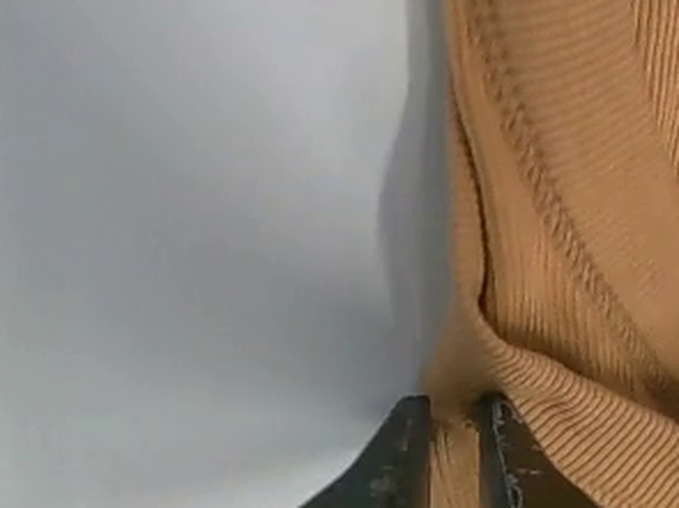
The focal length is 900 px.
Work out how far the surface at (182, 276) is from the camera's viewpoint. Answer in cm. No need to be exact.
13

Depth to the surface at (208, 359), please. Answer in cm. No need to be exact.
13

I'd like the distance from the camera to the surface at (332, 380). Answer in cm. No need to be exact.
14

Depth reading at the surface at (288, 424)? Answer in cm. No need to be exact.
14

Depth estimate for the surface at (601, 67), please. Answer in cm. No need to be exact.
13

